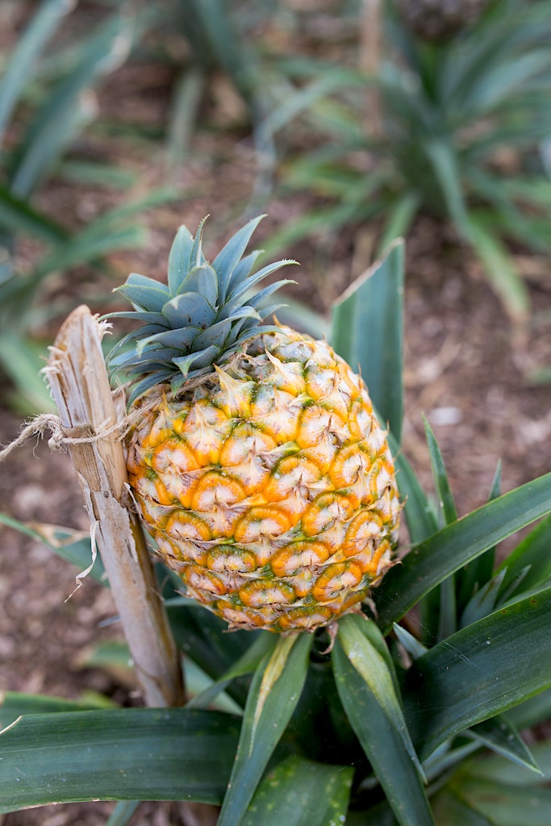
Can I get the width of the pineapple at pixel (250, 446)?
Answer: 12.0 cm
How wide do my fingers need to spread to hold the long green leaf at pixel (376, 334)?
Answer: 4.4 cm
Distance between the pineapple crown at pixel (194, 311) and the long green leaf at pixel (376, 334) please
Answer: 17.3 cm
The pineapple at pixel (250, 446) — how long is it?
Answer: 19.5 cm
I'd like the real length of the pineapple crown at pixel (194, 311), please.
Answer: 10.5 cm
